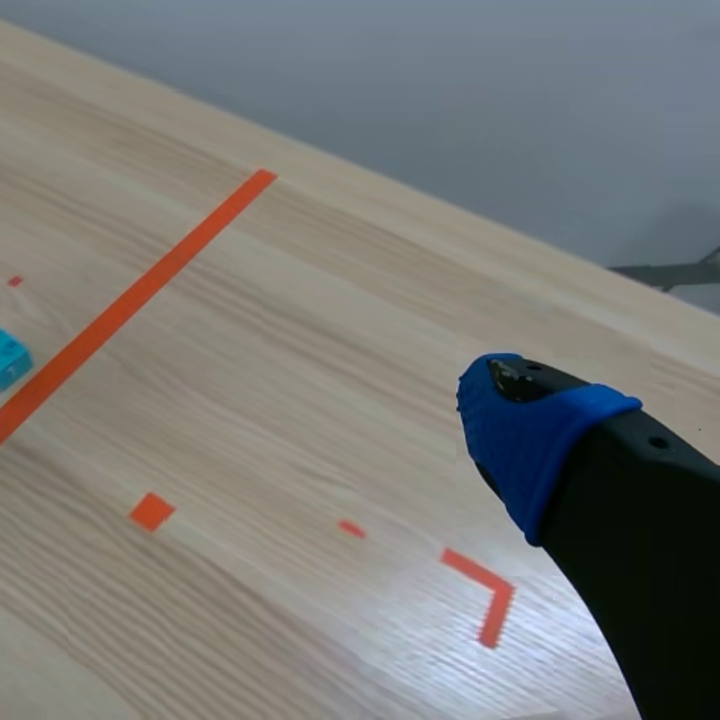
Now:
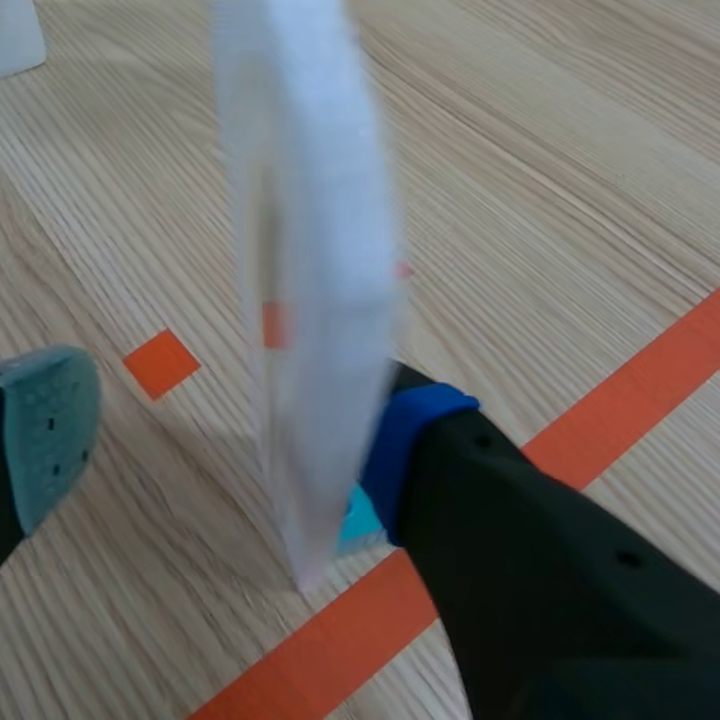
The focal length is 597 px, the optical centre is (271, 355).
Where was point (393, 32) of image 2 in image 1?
[6, 159]
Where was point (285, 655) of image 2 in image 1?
out of view
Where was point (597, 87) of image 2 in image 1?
[116, 171]
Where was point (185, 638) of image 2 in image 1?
out of view
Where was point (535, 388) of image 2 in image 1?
[81, 314]
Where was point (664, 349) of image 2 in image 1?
[139, 285]
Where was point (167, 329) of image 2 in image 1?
out of view
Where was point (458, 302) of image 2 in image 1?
[45, 287]
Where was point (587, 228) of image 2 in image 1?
[107, 241]
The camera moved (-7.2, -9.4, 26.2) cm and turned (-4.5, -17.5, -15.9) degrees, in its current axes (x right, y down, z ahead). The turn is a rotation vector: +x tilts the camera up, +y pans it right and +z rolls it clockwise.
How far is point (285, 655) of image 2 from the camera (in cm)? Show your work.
Same point in image 1: out of view, so can't triangulate
Estimated depth ≈ 15.3 cm
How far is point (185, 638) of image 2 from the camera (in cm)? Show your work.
Same point in image 1: out of view, so can't triangulate
Estimated depth ≈ 15.5 cm
